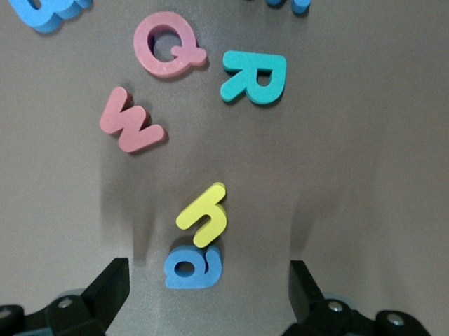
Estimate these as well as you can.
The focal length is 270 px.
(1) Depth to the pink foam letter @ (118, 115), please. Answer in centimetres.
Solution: ~14.5 centimetres
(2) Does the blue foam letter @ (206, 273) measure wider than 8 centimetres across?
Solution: no
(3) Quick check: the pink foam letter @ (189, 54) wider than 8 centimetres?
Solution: no
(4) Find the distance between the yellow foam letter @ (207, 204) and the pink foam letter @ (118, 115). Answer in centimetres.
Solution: ~6.8 centimetres
